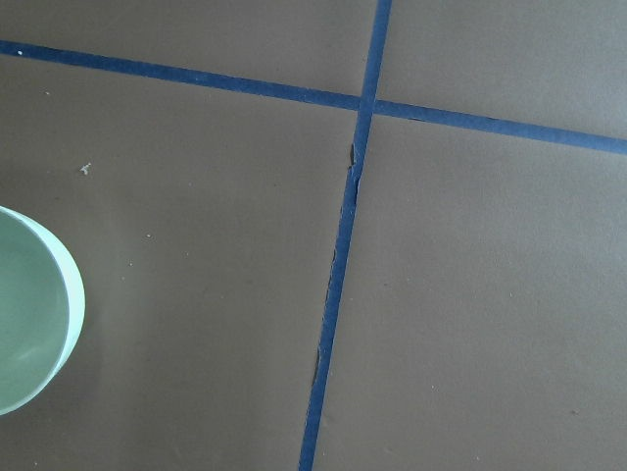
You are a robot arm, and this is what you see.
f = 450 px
viewer distance to the spot at (x=251, y=438):
13.0 in
camera-to-spot at (x=561, y=201) distance:
12.7 in
the spot at (x=191, y=92) z distance from camera:
12.7 in
viewer distance to the spot at (x=225, y=30):
12.7 in
the spot at (x=297, y=256) camera range:
12.8 in
